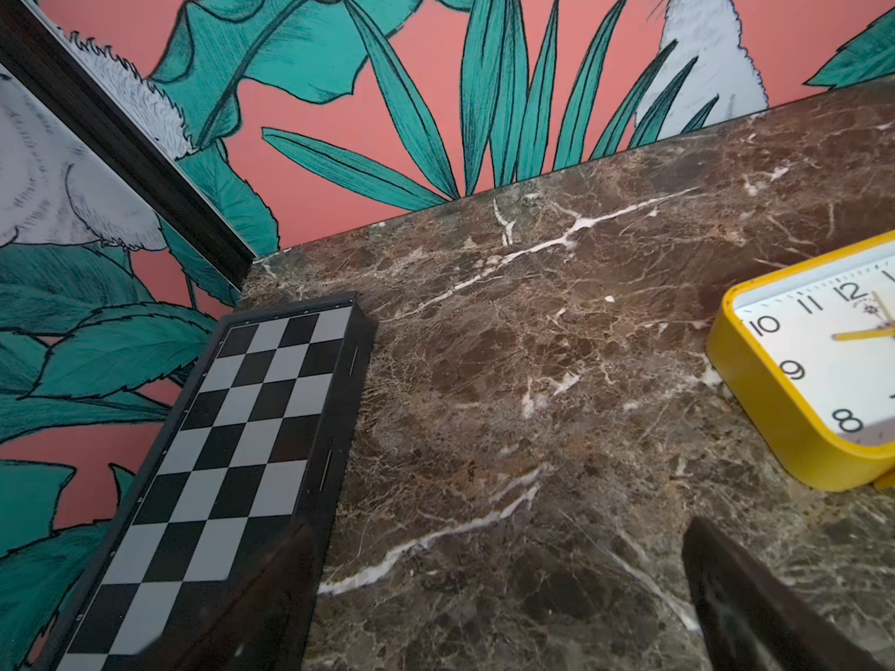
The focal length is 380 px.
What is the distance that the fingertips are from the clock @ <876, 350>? roughly 212 millimeters
